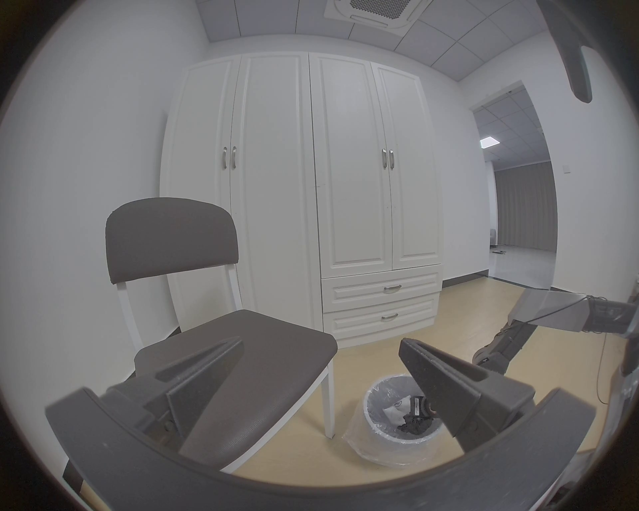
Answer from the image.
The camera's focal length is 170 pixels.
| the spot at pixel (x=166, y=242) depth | 35.4 centimetres. |
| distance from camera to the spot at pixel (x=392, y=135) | 79.5 centimetres. |
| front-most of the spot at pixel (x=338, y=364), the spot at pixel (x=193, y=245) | The spot at pixel (x=193, y=245). |
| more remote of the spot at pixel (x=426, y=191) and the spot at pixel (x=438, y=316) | The spot at pixel (x=438, y=316). |
